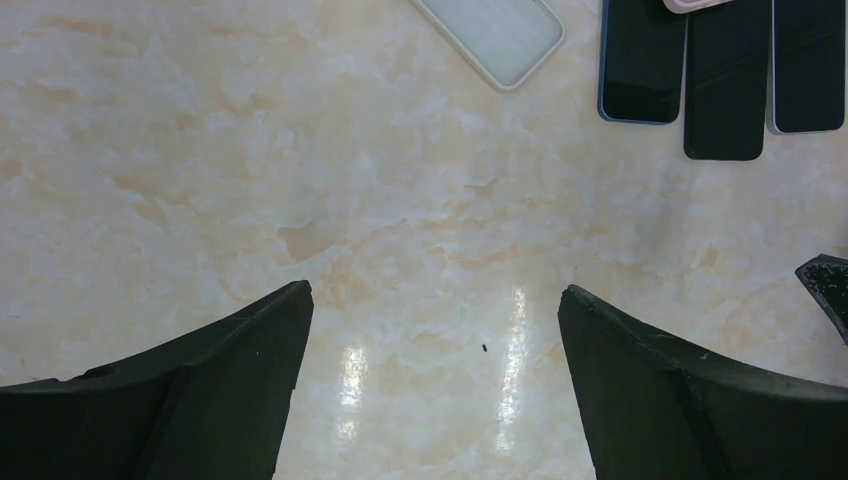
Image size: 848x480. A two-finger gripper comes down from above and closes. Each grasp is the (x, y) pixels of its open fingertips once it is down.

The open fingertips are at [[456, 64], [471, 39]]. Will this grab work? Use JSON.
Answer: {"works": true}

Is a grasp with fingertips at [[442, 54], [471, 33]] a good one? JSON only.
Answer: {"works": true}

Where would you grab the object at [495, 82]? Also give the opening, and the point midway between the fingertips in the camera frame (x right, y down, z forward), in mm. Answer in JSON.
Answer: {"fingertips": [[483, 94], [504, 69]], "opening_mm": 27, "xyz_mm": [51, -128, 347]}

